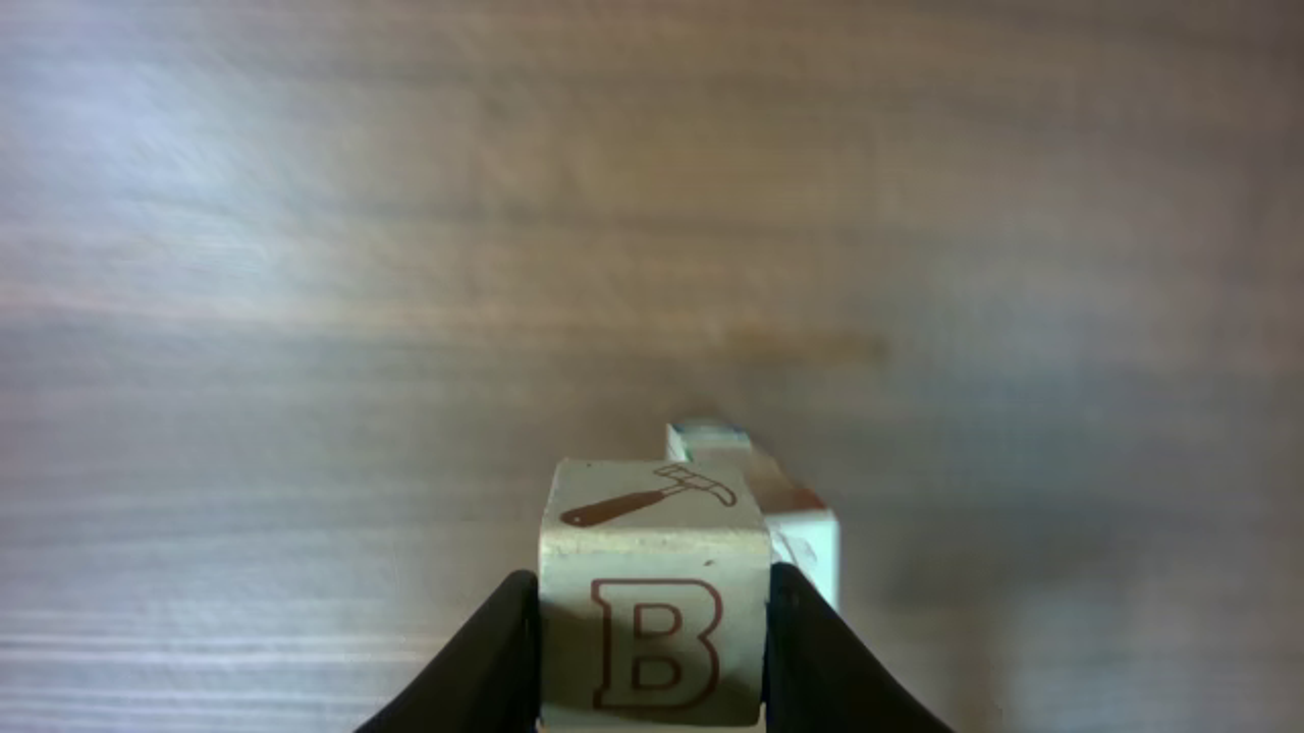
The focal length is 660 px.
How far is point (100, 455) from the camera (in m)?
0.266
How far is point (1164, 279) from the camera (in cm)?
32.3
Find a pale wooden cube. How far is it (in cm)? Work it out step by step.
Pixel: (655, 538)
Opposite edges: (540, 594), (767, 594)
Size in pixels = 767 - 540 = 227 px
Physical size ≈ 3.0 cm
Distance from the camera = focal length · physical size / size in pixels = 660 · 3.0 / 227 = 8.7 cm
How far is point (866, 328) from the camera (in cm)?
30.5
